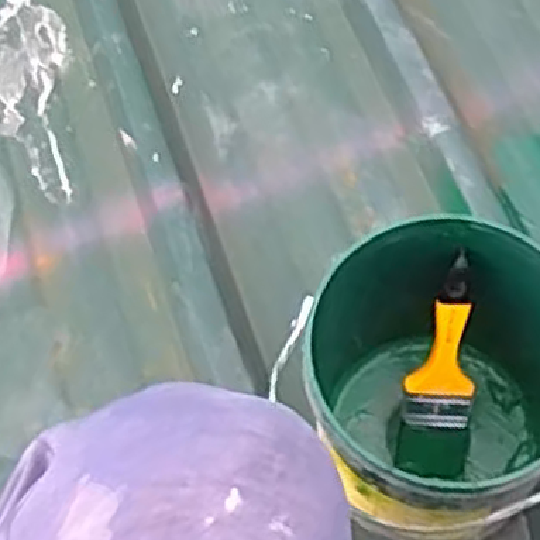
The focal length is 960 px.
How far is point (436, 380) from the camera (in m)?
0.67
